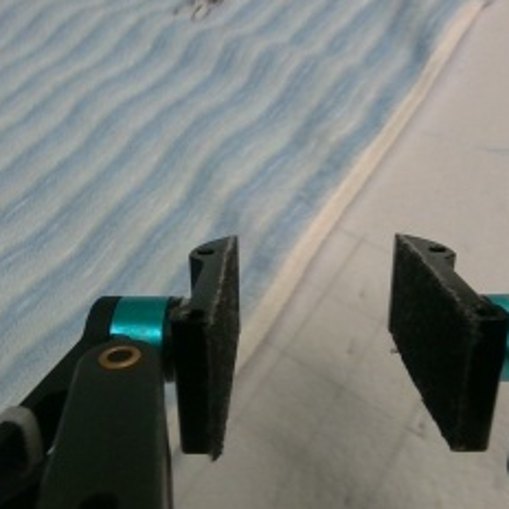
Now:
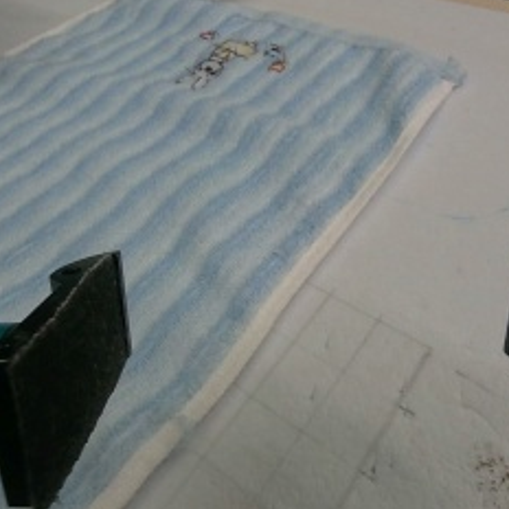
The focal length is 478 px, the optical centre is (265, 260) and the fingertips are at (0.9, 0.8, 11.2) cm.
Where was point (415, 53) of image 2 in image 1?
out of view
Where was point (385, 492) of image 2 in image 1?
[434, 449]
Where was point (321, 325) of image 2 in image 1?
[354, 273]
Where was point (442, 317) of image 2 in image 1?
[485, 258]
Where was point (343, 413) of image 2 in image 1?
[385, 366]
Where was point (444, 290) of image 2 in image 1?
[485, 229]
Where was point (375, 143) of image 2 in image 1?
[400, 71]
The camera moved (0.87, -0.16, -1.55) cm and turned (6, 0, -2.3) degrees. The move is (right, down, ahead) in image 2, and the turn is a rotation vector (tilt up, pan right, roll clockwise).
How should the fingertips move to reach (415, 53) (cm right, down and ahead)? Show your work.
Same point in image 1: out of view, so can't triangulate
Depth by eye ≈ 28.4 cm
Right of the camera = (x - centre x) × depth / focal length = (415 - 265) × 28.4 / 478 = 8.9 cm
Down from the camera = (y - centre y) × depth / focal length = (53 - 260) × 28.4 / 478 = -12.3 cm
From the fingertips = (right, down, depth) - fingertips = (8.9, -12.3, 28.4) - (0.9, 0.8, 11.2) = (8.0, -13.1, 17.2) cm
Between the fingers? no
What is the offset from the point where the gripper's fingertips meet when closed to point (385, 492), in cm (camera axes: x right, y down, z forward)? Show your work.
Same point in image 1: (434, 449)
Lens distortion: small
With the camera's turn undone = (434, 449) rotated by (-6, 0, 2.3) degrees = (433, 517)
Disparity in x = 433 - 385 = 48 px
Pixels from centre = 433 - 265 = 168 px
Depth = (focal length × move right - pixels from centre × move ahead) / disparity = (478 × 0.87 - 168 × (-1.55)) / 48 = (415.86 - (-260.4)) / 48 = 676.26 / 48 = 14.1 cm
Right of the camera = (x - centre x) × depth / focal length = (385 - 265) × 14.1 / 478 = 3.5 cm
Down from the camera = (y - centre y) × depth / focal length = (492 - 260) × 14.1 / 478 = 6.8 cm
From the fingertips = (right, down, depth) - fingertips = (3.5, 6.8, 14.1) - (0.9, 0.8, 11.2) = (2.6, 6.0, 2.9) cm
Between the fingers? no
